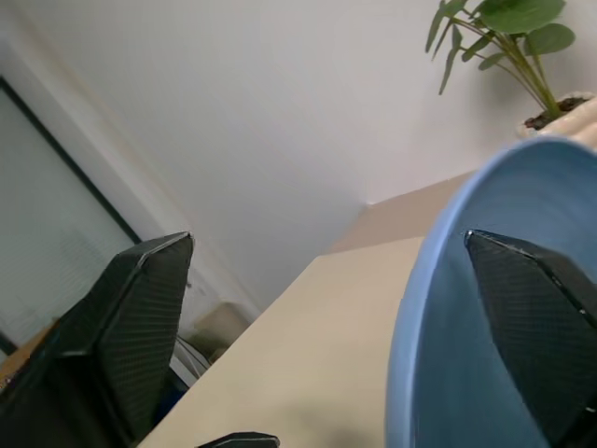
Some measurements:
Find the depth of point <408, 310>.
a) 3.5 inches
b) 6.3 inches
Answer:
a
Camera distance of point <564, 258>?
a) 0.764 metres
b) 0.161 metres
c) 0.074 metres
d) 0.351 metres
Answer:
c
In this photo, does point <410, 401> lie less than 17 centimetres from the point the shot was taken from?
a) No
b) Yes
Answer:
b
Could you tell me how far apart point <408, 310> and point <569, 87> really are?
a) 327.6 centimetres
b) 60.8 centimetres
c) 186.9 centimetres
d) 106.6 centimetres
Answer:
b
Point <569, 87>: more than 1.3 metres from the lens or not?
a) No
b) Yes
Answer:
a
